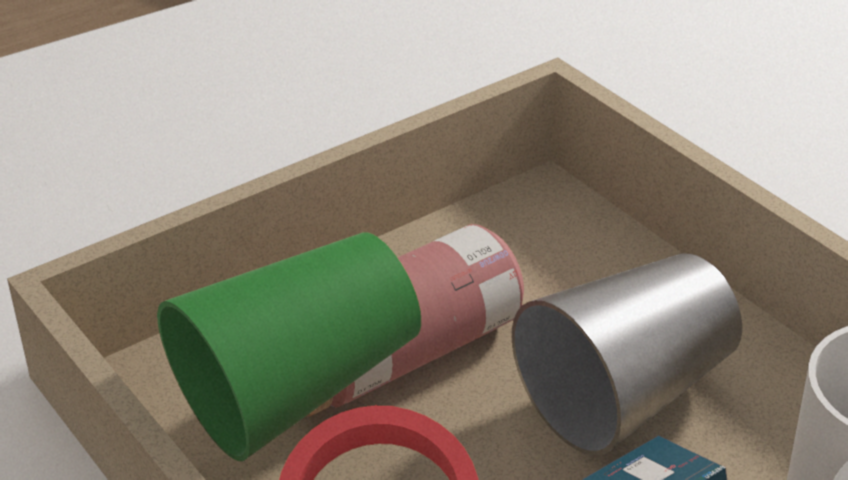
The point at column 162, row 192 is at a depth of 103.5 centimetres.
The cup at column 286, row 338 has a depth from the camera of 73.4 centimetres.
The estimated depth of the point at column 497, row 255 from the camera is 87.5 centimetres.
